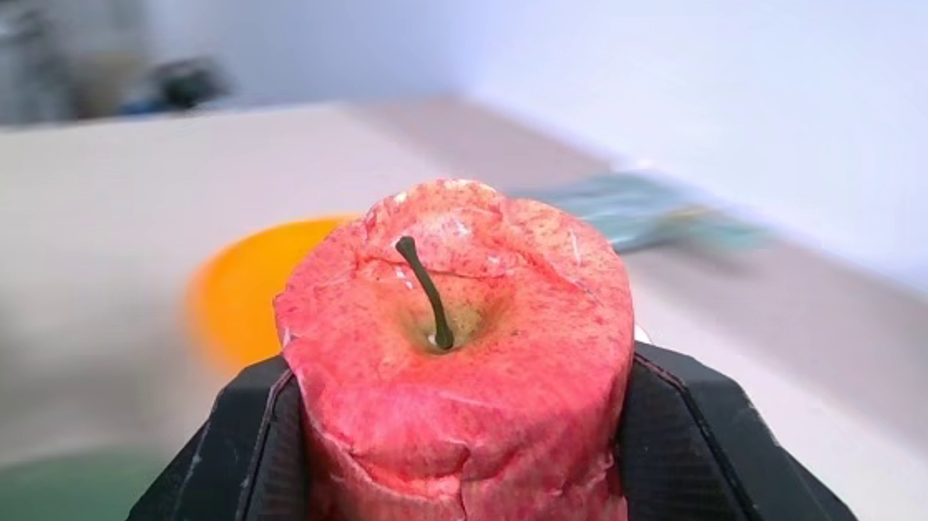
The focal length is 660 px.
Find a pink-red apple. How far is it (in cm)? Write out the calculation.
Pixel: (468, 518)
Edges: (305, 434), (623, 395)
Apparent size = √((623 - 305)² + (434 - 395)²) = 320 px
Real size ≈ 4.1 cm
Depth = focal length × real size / apparent size = 660 × 4.1 / 320 = 8.5 cm
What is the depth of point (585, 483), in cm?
8.5
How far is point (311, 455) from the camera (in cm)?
8.5
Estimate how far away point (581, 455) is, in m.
0.082
